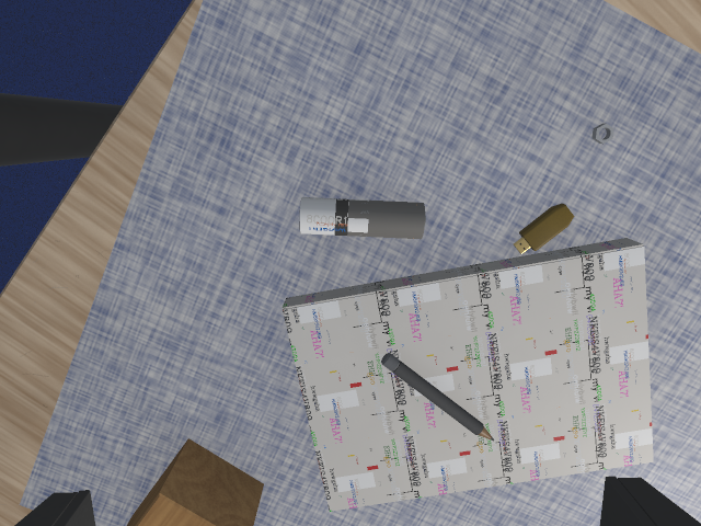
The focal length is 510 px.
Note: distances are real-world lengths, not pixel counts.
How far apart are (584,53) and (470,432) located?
0.230m

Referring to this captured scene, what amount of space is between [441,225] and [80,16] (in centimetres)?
115.4

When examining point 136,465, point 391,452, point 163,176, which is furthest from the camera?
point 136,465

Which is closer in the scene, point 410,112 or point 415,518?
point 410,112

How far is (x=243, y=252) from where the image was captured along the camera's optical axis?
31.0 centimetres

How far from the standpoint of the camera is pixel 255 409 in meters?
0.337

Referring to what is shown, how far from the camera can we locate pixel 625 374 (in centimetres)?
30.7

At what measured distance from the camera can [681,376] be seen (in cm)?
32.9

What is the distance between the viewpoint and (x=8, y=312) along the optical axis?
321 millimetres

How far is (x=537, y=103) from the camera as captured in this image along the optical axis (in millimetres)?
287

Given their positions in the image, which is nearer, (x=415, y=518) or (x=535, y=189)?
(x=535, y=189)

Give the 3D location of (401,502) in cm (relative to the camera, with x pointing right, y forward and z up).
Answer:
(3.5, 35.4, -16.6)

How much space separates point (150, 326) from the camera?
32.3 cm

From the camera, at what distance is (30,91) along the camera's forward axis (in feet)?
3.784

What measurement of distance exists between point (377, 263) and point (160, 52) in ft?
0.562

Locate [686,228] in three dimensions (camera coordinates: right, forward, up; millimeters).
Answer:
(200, 304, 21)

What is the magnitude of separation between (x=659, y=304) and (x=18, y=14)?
4.398 ft
